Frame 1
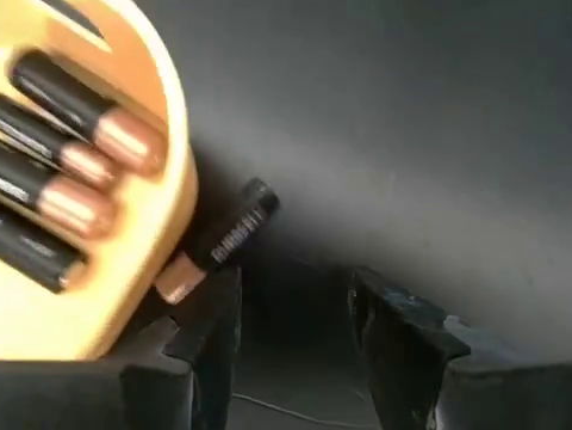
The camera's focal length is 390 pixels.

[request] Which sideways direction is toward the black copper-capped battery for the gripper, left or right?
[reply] Left.
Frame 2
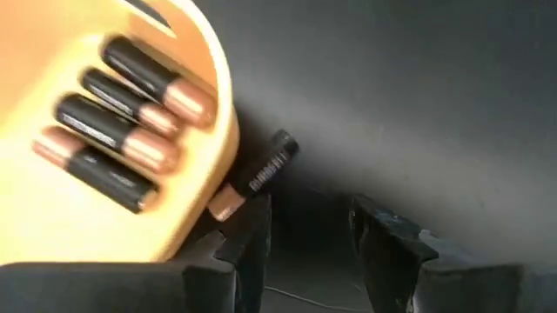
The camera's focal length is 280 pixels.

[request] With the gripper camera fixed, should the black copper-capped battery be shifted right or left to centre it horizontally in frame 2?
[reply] Right.
